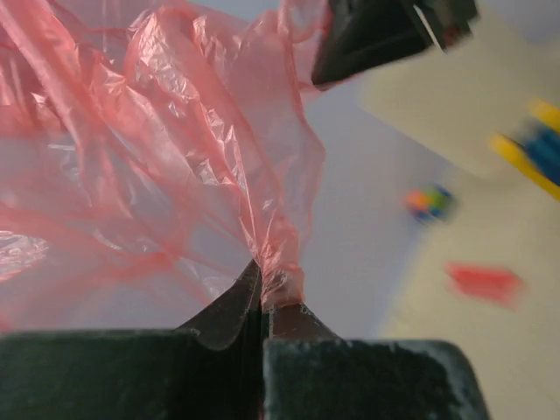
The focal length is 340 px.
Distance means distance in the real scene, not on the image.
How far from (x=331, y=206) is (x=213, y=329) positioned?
2.099 ft

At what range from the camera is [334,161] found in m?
0.72

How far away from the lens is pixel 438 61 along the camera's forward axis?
1.500 feet

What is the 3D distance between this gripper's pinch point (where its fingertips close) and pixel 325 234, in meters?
0.56

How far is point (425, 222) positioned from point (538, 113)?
14.78 inches

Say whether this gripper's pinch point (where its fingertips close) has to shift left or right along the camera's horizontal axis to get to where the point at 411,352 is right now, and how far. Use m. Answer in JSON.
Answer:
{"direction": "right", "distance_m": 0.021}

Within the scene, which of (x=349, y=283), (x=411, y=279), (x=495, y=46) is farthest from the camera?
(x=349, y=283)

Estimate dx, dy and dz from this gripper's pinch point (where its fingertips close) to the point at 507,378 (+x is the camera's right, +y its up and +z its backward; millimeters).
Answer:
(262, -165, -238)

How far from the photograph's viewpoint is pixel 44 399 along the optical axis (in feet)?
0.10

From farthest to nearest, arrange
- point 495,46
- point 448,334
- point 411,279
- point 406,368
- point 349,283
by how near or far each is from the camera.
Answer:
point 349,283, point 411,279, point 448,334, point 495,46, point 406,368

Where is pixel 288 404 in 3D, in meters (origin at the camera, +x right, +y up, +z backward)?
(0.000, -0.017, -0.030)

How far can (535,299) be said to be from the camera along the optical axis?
405mm

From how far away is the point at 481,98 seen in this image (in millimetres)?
479

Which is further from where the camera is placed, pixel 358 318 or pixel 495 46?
pixel 358 318

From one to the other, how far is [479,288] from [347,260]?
264 millimetres

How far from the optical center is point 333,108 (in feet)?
2.41

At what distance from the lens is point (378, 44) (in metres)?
0.21

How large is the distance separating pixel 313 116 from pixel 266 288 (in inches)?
25.88

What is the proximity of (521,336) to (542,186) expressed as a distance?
0.18 metres

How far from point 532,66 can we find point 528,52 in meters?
0.03

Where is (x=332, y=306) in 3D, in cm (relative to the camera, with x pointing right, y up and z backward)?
(9.3, -18.7, -68.0)

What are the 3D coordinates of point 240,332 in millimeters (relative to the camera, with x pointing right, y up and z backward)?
(-10, -27, -75)

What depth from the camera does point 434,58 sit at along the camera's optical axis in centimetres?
45.5

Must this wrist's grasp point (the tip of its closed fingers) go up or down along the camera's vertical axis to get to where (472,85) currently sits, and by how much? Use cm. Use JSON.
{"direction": "up", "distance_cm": 20.2}

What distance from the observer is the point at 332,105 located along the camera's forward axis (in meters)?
0.73

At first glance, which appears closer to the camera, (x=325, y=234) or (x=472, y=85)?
(x=472, y=85)

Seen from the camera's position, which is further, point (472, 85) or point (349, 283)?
point (349, 283)
